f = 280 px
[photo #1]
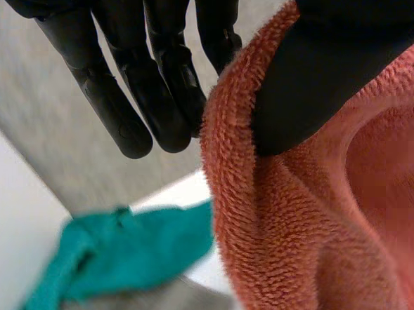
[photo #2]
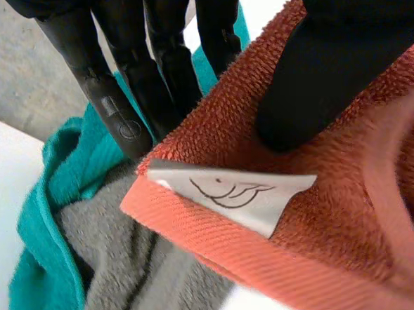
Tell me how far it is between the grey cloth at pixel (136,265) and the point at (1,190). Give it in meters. Just about 0.274 m.
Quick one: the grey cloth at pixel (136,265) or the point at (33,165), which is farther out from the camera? Probably the point at (33,165).
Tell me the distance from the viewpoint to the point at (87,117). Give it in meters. Close to 0.231 m.
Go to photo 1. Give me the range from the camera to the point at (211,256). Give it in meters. Approximately 0.412 m.
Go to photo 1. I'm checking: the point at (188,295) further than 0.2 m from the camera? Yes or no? Yes
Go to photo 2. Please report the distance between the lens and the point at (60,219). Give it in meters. I'd say 0.218 m.
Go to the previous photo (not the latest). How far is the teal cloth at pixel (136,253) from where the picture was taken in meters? Somewhere near 0.396 m.
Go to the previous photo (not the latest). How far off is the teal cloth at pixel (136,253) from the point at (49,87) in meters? About 0.422 m, straight-line.
